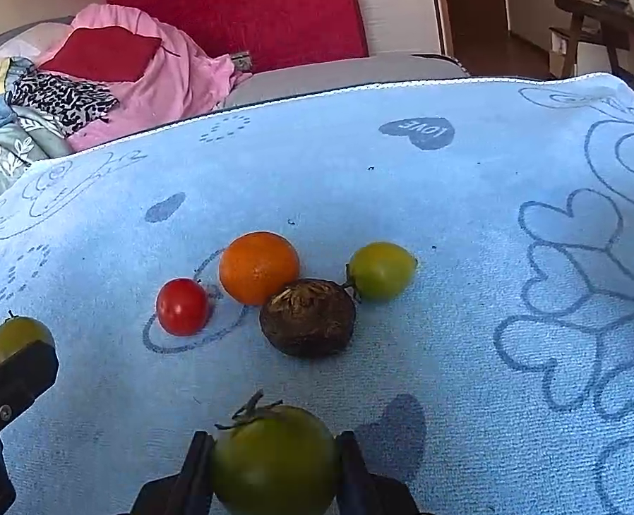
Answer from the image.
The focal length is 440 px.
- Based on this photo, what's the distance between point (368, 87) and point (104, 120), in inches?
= 37.8
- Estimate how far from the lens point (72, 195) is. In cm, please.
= 38.5
